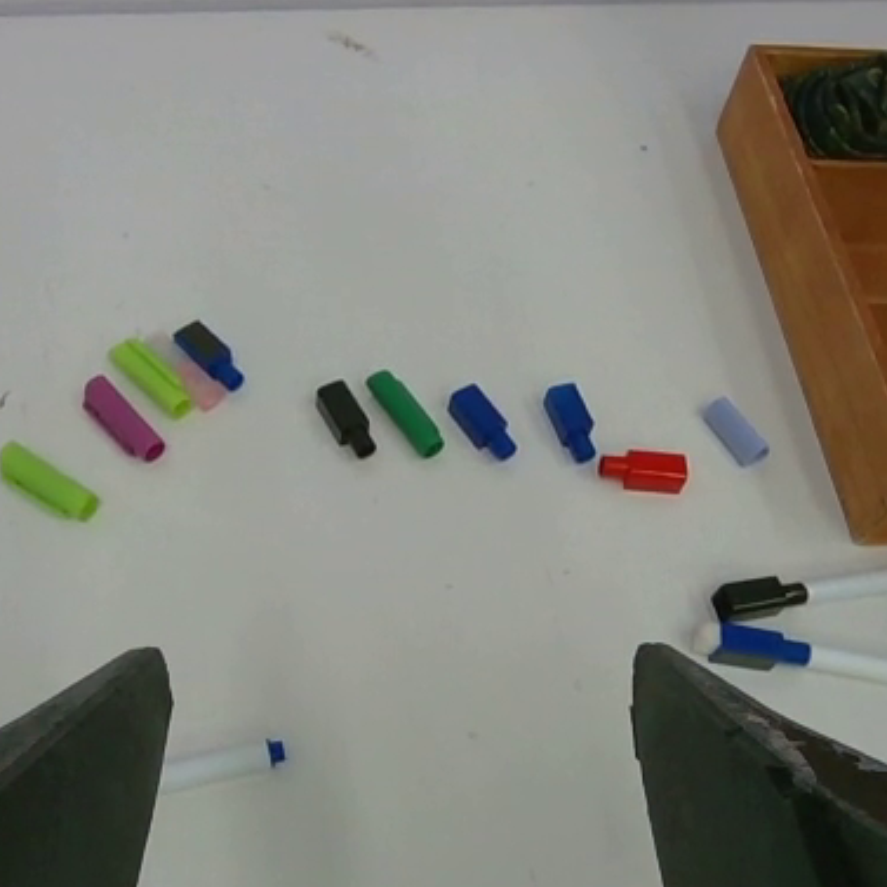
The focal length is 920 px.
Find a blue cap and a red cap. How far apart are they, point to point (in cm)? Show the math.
Blue cap: at (735, 431), depth ≈ 38.2 cm
Red cap: at (645, 469), depth ≈ 36.3 cm
Difference across the image ≈ 4.6 cm
Depth difference = 38.2 - 36.3 = 1.9 cm
Straight-line distance = sqrt(difference across the image^2 + depth difference^2) = sqrt(4.6^2 + 1.9^2) = 5.0 cm
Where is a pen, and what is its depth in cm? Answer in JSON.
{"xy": [744, 645], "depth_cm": 32.7}
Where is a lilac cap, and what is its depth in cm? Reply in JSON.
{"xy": [107, 403], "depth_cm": 36.0}
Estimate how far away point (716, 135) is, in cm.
48.9
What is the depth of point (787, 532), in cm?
36.6
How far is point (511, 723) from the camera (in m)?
0.318
